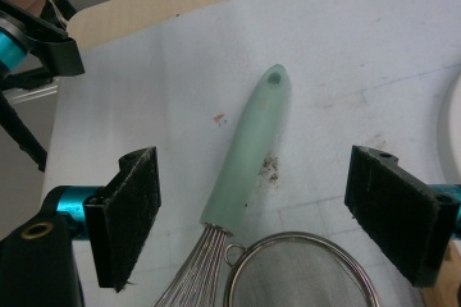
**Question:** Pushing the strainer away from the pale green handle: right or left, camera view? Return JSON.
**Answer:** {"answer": "right"}

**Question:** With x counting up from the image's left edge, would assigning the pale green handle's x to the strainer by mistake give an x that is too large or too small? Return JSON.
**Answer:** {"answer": "too small"}

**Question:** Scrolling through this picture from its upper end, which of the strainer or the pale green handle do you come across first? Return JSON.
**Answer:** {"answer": "the pale green handle"}

